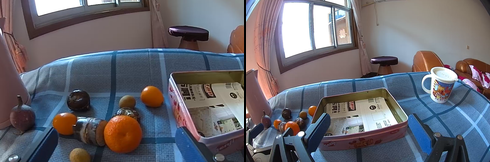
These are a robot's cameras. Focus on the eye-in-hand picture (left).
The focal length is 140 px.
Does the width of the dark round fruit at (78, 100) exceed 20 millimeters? Yes.
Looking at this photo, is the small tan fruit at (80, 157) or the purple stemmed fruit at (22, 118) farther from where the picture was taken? The purple stemmed fruit is the more distant one.
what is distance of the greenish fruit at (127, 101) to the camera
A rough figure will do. Its depth is about 23 centimeters.
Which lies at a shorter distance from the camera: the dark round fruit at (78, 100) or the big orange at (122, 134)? The nearer one is the big orange.
